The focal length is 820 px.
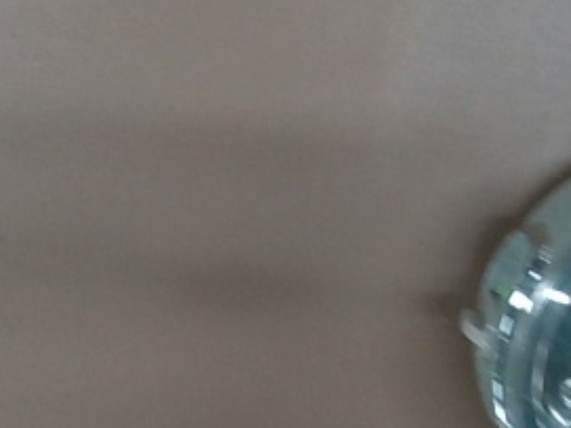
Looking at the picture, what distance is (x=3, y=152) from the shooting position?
1.940 ft

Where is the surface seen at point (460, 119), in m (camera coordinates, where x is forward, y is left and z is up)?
(0.529, -0.114, 0.062)

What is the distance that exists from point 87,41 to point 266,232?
0.181 metres

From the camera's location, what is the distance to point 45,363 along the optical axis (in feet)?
2.020

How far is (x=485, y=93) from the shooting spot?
52.4 centimetres

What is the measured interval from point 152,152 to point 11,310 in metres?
0.166

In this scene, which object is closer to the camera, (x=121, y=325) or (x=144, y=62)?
(x=144, y=62)

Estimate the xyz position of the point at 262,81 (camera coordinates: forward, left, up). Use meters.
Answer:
(0.548, 0.015, 0.089)

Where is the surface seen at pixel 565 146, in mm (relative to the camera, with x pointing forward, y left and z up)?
(521, -180, 43)

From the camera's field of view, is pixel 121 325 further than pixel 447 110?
Yes

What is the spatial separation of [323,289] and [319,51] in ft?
0.532

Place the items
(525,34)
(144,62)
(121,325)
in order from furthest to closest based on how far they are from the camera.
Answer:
(121,325) → (144,62) → (525,34)

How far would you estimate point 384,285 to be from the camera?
1.832ft

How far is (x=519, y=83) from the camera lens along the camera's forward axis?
0.519 m

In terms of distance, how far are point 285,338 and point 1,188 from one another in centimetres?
23.4

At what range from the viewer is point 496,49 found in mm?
517

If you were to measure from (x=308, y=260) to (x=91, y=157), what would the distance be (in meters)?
0.170

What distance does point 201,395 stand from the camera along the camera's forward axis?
1.960 ft

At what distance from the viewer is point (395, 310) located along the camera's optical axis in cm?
56.0

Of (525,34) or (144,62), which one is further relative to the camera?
(144,62)

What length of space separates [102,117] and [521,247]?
0.298m

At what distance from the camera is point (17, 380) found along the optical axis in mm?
622

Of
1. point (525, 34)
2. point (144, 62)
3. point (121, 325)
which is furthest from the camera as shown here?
point (121, 325)
